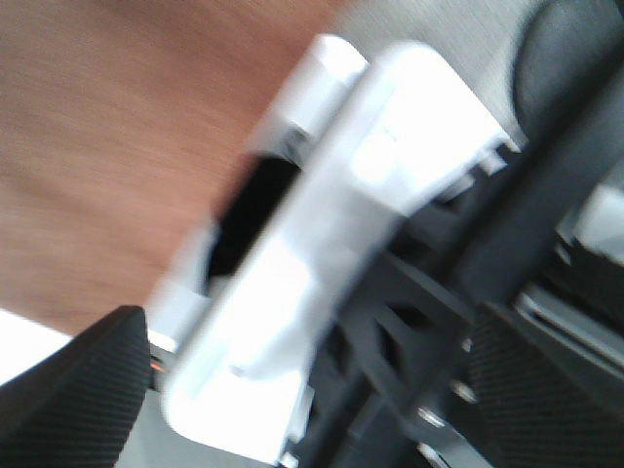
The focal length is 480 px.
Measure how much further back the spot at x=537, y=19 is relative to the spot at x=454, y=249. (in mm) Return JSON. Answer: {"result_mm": 739}
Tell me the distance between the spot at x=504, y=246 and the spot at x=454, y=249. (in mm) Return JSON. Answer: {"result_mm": 38}
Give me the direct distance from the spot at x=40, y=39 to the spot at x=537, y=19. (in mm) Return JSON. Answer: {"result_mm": 1196}
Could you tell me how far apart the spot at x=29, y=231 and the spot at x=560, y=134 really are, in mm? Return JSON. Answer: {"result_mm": 355}
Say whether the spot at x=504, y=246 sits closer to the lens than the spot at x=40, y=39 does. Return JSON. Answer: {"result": false}
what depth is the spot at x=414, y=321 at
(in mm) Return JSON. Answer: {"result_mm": 353}
